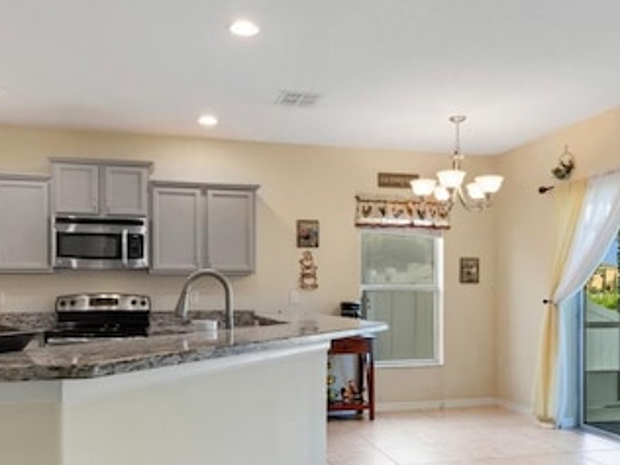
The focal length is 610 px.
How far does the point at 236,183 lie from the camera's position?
577cm

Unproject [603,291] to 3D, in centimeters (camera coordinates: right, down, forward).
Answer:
(259, 53, 536)

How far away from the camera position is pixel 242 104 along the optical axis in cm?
486

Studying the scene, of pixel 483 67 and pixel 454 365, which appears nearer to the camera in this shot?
pixel 483 67

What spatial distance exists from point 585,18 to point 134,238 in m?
3.80

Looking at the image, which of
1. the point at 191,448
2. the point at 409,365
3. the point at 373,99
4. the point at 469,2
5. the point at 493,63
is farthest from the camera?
the point at 409,365

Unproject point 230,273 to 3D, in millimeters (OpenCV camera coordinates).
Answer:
(-753, 397, 5686)

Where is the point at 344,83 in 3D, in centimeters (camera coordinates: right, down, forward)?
(24, -104, 436)

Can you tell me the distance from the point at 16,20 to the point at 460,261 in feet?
15.4

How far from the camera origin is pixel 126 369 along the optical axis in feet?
4.76

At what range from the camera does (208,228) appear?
5559 mm

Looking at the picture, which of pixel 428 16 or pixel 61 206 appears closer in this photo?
pixel 428 16

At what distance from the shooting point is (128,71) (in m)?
4.12

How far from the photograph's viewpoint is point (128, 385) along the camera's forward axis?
1.65 metres

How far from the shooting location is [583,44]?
12.1 ft

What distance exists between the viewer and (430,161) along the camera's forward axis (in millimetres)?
6446

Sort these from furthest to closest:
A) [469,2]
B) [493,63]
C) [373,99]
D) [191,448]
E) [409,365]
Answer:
[409,365], [373,99], [493,63], [469,2], [191,448]

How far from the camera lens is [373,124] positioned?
541cm

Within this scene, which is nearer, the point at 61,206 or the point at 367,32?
the point at 367,32

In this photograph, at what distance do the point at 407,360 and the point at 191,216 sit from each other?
2.68 m

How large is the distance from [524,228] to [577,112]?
53.6 inches

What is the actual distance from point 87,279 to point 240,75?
2508mm

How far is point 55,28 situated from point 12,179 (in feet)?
7.04
